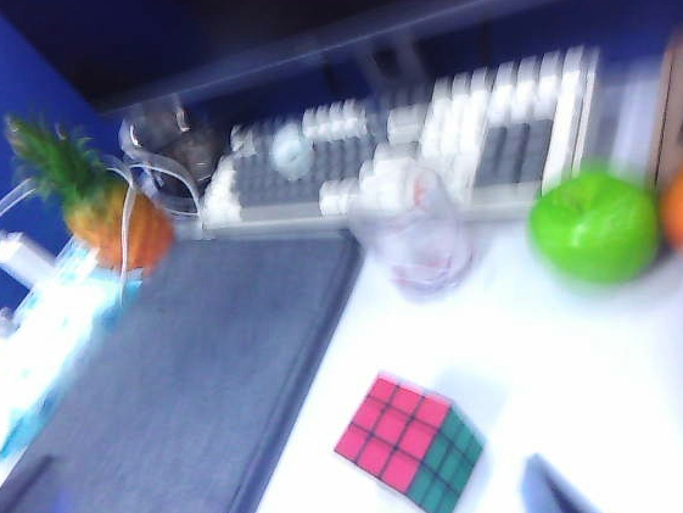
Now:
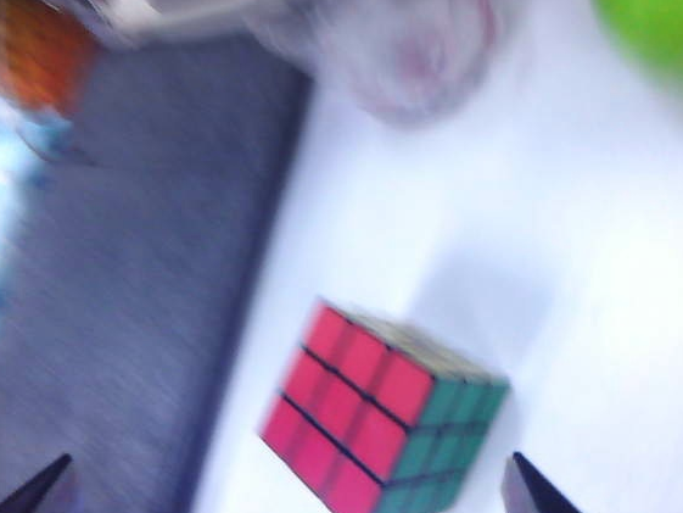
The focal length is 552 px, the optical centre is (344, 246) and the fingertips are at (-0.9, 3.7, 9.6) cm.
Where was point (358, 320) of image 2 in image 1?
[403, 385]
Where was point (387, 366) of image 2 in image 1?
[421, 405]
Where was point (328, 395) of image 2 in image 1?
[383, 421]
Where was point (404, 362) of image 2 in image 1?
[432, 402]
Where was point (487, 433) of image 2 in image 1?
[470, 474]
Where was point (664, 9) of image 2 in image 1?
[559, 244]
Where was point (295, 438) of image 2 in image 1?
[360, 446]
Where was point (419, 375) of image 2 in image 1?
[441, 407]
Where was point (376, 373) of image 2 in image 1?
[415, 408]
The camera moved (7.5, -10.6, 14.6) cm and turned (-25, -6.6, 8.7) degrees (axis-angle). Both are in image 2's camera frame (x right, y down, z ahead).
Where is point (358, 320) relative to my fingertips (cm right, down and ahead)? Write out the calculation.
Match in image 1: (403, 385)
Lens distortion: small
With the camera's turn undone = (403, 385) rotated by (25, 6.6, -8.7) degrees = (470, 125)
Parallax in y = 125 - 320 = -195 px
Pixels from centre = 125 - 246 = -121 px
Depth = (focal length * move down - pixels from centre * move ahead) / parallax = (552 * (-10.6) - (-121) * 14.6) / (-195) = (-5851.2 - (-1766.6)) / (-195) = -4084.6 / (-195) = 20.9 cm
Right of the camera = (x - centre x) * depth / focal length = (358 - 344) * 20.9 / 552 = 0.5 cm
Down from the camera = (y - centre y) * depth / focal length = (320 - 246) * 20.9 / 552 = 2.8 cm
Offset = (right, down, depth) - fingertips = (0.5, 2.8, 20.9) - (-0.9, 3.7, 9.6) = (1.4, -0.9, 11.3) cm
Between the fingers? no
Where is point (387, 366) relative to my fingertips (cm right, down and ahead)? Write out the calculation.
Match in image 1: (421, 405)
Lens distortion: small
With the camera's turn undone = (421, 405) rotated by (25, 6.6, -8.7) degrees = (490, 142)
Parallax in y = 142 - 366 = -224 px
Pixels from centre = 142 - 246 = -104 px
Depth = (focal length * move down - pixels from centre * move ahead) / parallax = (552 * (-10.6) - (-104) * 14.6) / (-224) = (-5851.2 - (-1518.4)) / (-224) = -4332.8 / (-224) = 19.3 cm
Right of the camera = (x - centre x) * depth / focal length = (387 - 344) * 19.3 / 552 = 1.5 cm
Down from the camera = (y - centre y) * depth / focal length = (366 - 246) * 19.3 / 552 = 4.2 cm
Offset = (right, down, depth) - fingertips = (1.5, 4.2, 19.3) - (-0.9, 3.7, 9.6) = (2.4, 0.5, 9.7) cm
Between the fingers? no
